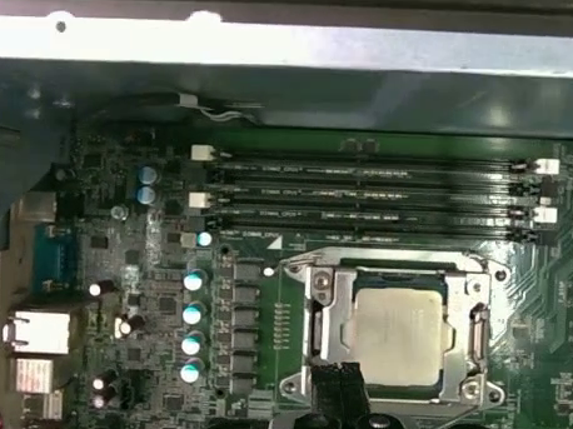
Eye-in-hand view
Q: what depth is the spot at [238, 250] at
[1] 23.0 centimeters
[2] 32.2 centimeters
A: 1
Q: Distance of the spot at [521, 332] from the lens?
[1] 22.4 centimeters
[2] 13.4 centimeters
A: 1
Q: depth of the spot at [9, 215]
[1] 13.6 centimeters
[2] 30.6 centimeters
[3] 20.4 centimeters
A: 3
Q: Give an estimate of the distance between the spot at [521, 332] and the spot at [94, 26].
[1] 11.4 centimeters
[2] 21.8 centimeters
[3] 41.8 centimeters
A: 2
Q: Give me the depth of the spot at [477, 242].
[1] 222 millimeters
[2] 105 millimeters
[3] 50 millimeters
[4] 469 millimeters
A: 1
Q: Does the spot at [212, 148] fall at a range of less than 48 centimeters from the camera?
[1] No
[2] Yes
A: 2
